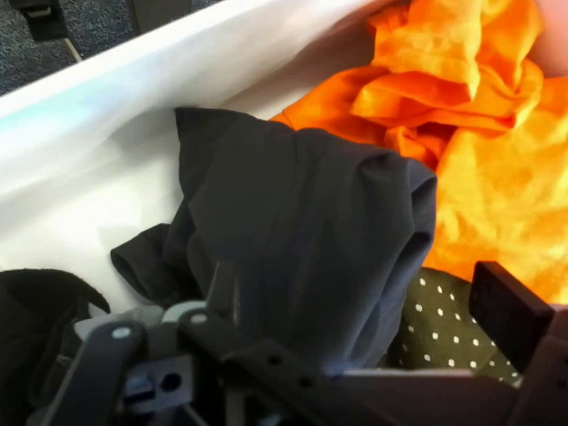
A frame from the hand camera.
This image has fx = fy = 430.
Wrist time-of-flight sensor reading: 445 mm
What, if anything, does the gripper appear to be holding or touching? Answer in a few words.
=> Possibly the dark cloth below it
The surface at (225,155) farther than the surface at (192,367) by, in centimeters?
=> 14.2 cm
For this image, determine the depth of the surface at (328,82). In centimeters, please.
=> 28.0 cm
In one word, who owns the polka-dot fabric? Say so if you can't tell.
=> Unknown
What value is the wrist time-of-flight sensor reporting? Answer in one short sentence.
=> The wrist time-of-flight sensor is reporting 445 mm.
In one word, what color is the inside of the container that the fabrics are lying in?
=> White
